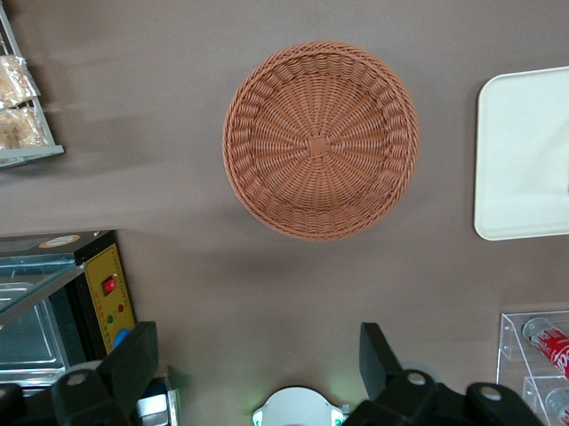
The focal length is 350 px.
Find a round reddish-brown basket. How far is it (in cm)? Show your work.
Location: (321, 130)
Endpoints: (320, 42), (320, 240)
Apparent size = 240 - 42 = 198 px
Real size: about 28.9 cm
Depth = focal length * real size / apparent size = 350 * 28.9 / 198 = 51.1 cm
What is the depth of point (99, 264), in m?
0.569
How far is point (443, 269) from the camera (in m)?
0.612
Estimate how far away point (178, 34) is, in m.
0.535
